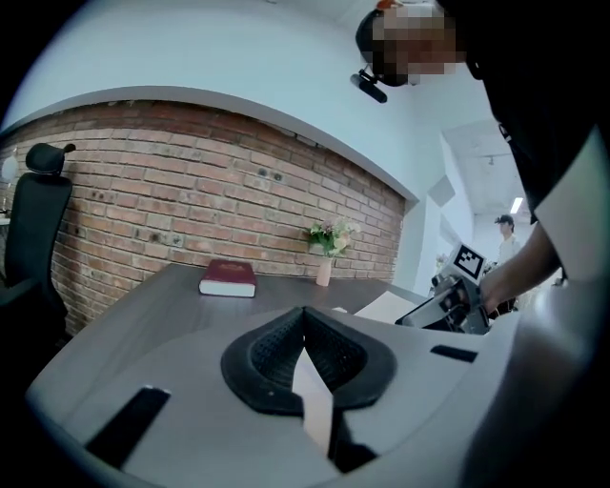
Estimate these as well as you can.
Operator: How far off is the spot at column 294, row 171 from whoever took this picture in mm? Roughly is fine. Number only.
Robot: 639
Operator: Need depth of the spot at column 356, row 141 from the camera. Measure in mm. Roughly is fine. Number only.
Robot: 619
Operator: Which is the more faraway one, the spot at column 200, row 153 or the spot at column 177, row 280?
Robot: spot at column 200, row 153
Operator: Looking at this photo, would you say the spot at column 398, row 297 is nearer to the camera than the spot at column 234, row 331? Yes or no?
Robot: no
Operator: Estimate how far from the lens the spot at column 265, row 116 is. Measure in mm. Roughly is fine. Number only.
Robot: 480
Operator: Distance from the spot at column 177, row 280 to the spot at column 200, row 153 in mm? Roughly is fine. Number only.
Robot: 490
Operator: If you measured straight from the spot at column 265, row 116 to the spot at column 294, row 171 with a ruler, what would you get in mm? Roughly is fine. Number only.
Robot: 272
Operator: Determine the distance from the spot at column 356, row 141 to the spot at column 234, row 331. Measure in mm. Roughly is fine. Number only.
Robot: 836
